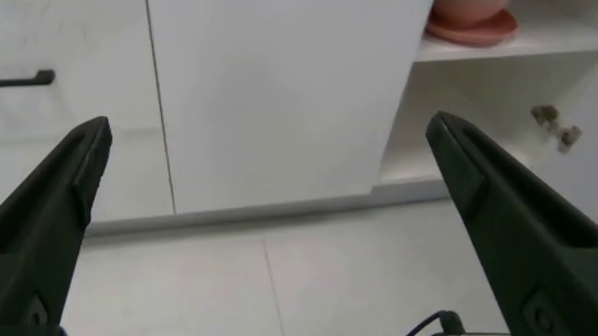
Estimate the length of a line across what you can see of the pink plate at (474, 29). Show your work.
Physical span ~ 14.9 cm
Edges: (430, 33), (516, 26)
Apparent span = sqrt((516 - 430)**2 + (33 - 26)**2) = 86 px
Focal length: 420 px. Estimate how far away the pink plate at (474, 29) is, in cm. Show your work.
Depth = focal length * physical span / apparent span = 420 * 14.9 / 86 = 72.8 cm
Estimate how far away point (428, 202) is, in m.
0.931
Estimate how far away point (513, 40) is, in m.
0.704
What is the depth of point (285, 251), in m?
0.842
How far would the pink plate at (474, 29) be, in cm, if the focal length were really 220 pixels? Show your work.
Depth = focal length * physical span / apparent span = 220 * 14.9 / 86 = 38.1 cm
